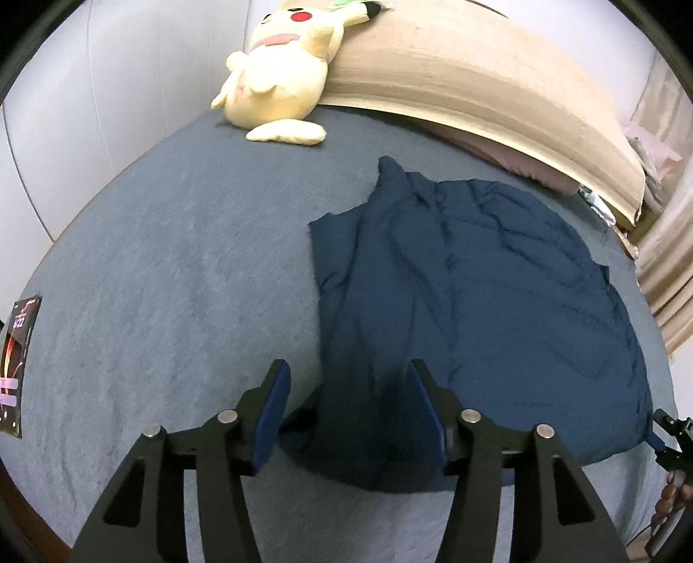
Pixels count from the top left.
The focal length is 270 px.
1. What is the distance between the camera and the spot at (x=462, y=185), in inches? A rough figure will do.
Close to 11 inches.
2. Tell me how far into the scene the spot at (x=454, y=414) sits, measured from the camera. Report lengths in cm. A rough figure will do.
I'd estimate 8 centimetres.
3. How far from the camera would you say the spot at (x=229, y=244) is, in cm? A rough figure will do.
Estimated at 23 centimetres.
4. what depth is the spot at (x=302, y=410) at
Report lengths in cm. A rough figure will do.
Close to 16 centimetres.
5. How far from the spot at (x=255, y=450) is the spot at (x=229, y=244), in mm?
About 203 millimetres apart.
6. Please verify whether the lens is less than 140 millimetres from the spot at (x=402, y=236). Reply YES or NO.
NO
